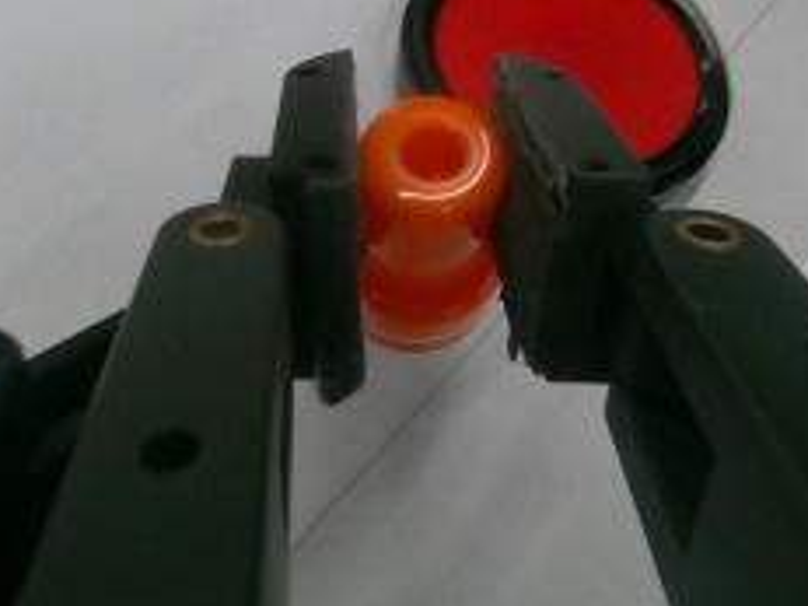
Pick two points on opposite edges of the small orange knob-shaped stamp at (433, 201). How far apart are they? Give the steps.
Physical size ~ 3.6 cm
Endpoints: (433, 99), (433, 348)
Apparent size = 348 - 99 = 249 px
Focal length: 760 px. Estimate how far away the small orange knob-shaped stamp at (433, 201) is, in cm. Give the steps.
Depth = focal length * physical size / apparent size = 760 * 3.6 / 249 = 11.0 cm
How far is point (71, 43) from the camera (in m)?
0.158
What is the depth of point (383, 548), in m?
0.117
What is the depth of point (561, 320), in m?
0.086
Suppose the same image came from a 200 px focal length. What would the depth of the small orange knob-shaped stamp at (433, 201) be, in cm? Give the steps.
Depth = focal length * physical size / apparent size = 200 * 3.6 / 249 = 2.9 cm
